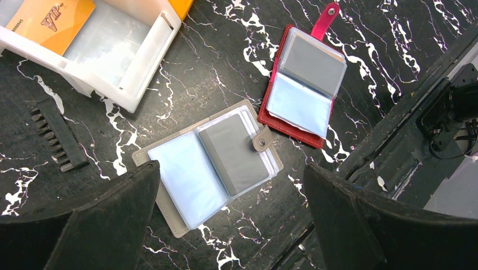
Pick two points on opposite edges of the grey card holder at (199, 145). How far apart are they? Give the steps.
Actual size ≈ 10.0 cm
Opposite edges: (191, 126), (231, 200)
Size in the image = sqrt((231 - 191)^2 + (200 - 126)^2) = 84 px
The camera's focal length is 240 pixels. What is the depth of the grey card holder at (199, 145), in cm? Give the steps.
Depth = focal length * actual size / size in the image = 240 * 10.0 / 84 = 28.6 cm
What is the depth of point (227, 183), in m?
0.286
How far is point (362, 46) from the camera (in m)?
0.398
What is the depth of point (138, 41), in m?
0.286
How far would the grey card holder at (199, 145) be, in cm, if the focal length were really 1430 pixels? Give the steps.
Depth = focal length * actual size / size in the image = 1430 * 10.0 / 84 = 170.2 cm
